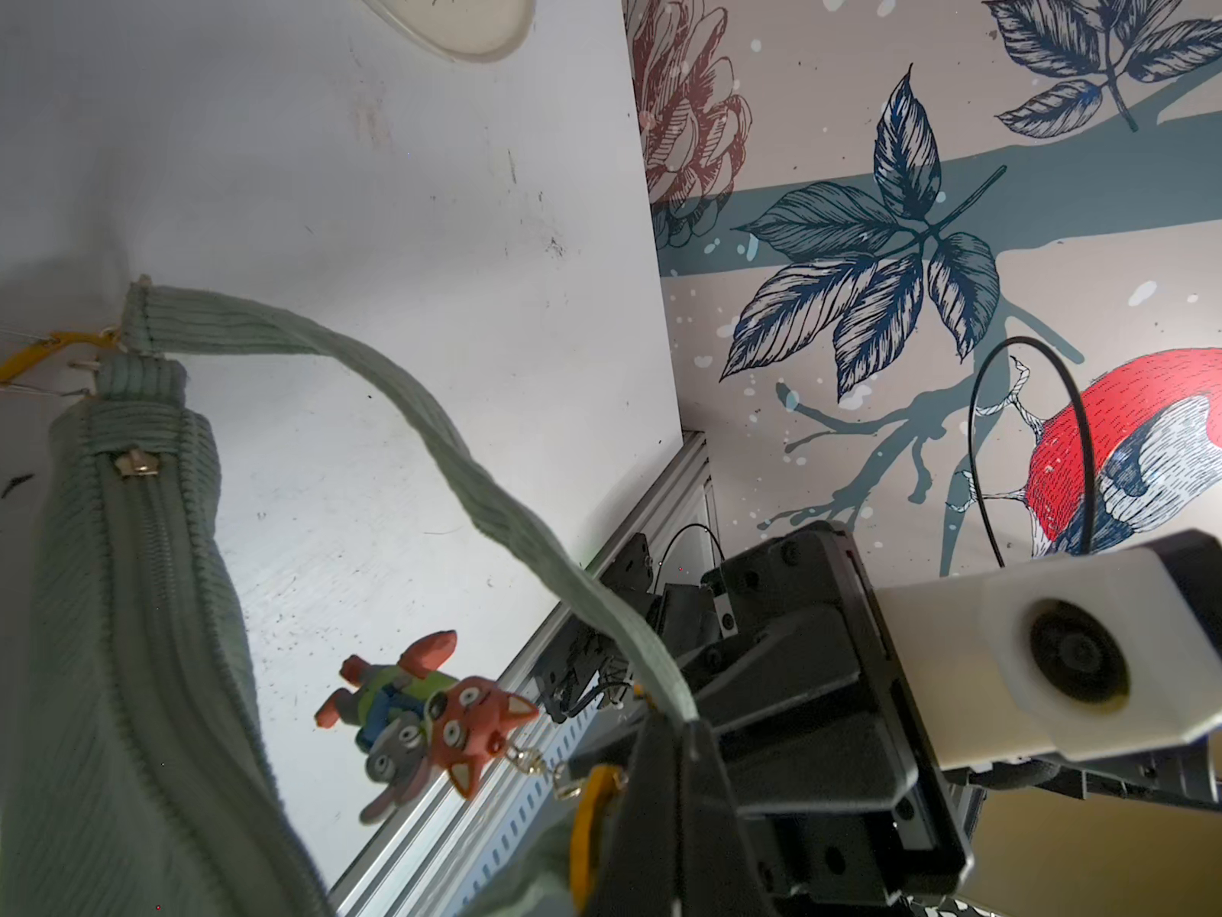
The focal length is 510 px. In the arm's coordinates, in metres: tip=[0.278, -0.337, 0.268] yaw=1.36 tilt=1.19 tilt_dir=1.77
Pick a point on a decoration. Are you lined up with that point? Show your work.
Decoration: at (423, 714)
Going straight down, the gripper lands at: (76, 564)
Error right in the picture ≈ 0.007 m
Error up in the picture ≈ -0.017 m
Picture right, in the arm's axes = (cos(yaw), sin(yaw)) = (cos(1.36), sin(1.36)) = (0.209, 0.978)
Picture up, in the arm's axes = (-sin(yaw), cos(yaw)) = (-0.978, 0.209)
Move = error right * picture right + error up * picture up = 0.007 * (0.209, 0.978) + (-0.017) * (-0.978, 0.209) = (0.018, 0.003) m
New position = tip + move = (0.278, -0.337) + (0.018, 0.003) = (0.296, -0.334) m
Length of the move = sqrt(0.018^2 + 0.003^2) = 0.018 m
Lined up (within 0.02 m)? 0.018 < 0.02, so yes
